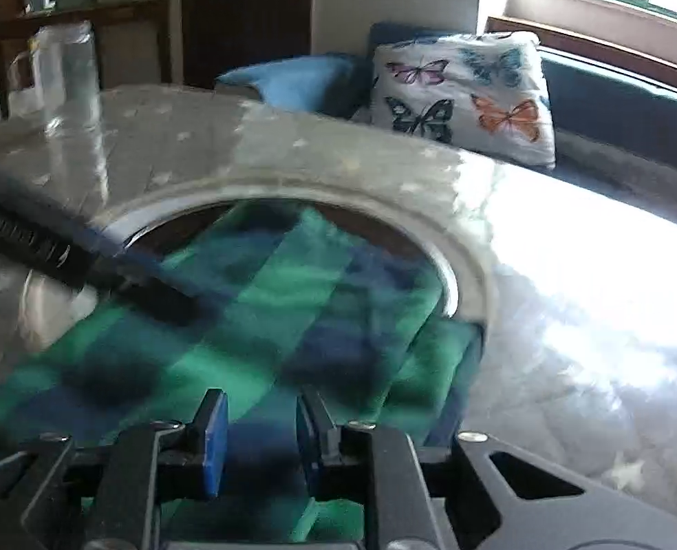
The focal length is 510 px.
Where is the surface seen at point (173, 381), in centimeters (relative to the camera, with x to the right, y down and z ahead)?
(-6.6, 4.3, 19.6)

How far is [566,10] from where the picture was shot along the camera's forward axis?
2.096 meters

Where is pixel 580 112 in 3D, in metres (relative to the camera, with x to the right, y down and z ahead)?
(0.887, -0.572, 1.632)

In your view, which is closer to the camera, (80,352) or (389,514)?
(389,514)

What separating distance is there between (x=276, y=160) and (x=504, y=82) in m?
1.321

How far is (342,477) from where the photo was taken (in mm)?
94

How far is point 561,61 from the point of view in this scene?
1608mm

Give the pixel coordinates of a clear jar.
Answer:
(68,77)

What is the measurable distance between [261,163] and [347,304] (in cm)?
28.4

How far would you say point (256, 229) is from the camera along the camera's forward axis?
11.69 inches

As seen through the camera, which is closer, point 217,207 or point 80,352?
point 80,352

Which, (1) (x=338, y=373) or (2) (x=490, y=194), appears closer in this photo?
(1) (x=338, y=373)

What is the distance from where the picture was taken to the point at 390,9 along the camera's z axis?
1.983 metres

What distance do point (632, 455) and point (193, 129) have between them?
55.3cm

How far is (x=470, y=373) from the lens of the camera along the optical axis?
0.764 ft

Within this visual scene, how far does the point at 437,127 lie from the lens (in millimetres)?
1551

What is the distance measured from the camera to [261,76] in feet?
5.070

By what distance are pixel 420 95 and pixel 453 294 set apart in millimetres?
1400
